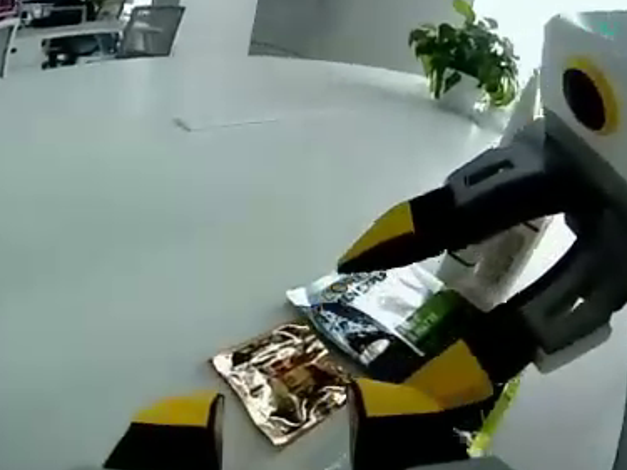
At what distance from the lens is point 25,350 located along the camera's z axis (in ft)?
0.468

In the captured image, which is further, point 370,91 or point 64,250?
point 370,91

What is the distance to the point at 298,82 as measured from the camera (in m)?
0.793

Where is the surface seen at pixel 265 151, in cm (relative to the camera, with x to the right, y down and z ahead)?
(-5.8, -10.1, 41.6)

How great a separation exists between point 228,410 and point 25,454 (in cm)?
11.0

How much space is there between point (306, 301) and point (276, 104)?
0.458 meters

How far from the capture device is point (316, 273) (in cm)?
25.8

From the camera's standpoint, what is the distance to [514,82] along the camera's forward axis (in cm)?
90.7

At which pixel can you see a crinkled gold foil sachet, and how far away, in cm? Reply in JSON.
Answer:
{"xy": [283, 382], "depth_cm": 17.8}

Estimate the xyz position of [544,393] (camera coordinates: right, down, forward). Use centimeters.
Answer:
(16.9, 11.5, 19.7)

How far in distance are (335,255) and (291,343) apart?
9.7 cm

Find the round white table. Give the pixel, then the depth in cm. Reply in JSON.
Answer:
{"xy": [29, 256], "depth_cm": 19.6}

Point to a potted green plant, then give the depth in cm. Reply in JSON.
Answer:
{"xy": [467, 56], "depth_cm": 86.3}

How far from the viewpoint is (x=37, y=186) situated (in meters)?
0.262

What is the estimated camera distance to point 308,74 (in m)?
0.926

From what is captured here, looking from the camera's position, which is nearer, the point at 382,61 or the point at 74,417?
the point at 74,417

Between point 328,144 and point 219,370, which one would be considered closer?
point 219,370

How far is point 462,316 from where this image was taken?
0.245 meters

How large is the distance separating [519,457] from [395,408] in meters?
0.151

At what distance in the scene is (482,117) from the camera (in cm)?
96.5
